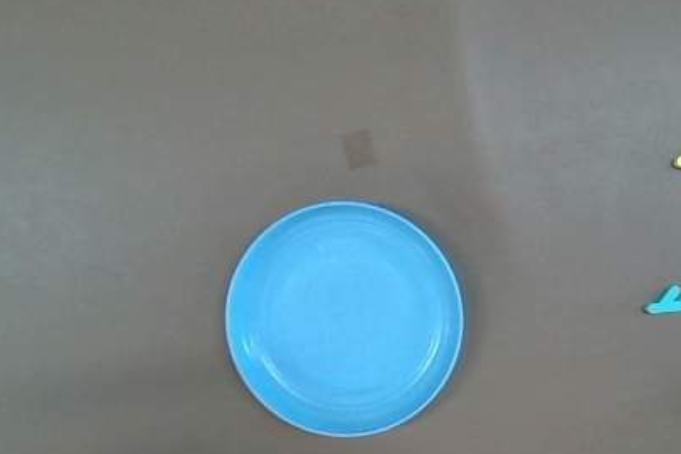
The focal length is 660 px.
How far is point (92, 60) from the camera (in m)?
0.543
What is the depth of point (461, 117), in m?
0.549
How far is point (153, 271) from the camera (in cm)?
56.4
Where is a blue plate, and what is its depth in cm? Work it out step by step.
Pixel: (344, 310)
Edge pixels: (260, 235), (428, 403)
Apparent size = sqrt((428 - 260)^2 + (403 - 235)^2) = 238 px
Physical size ≈ 19.8 cm
Depth = focal length * physical size / apparent size = 660 * 19.8 / 238 = 54.9 cm
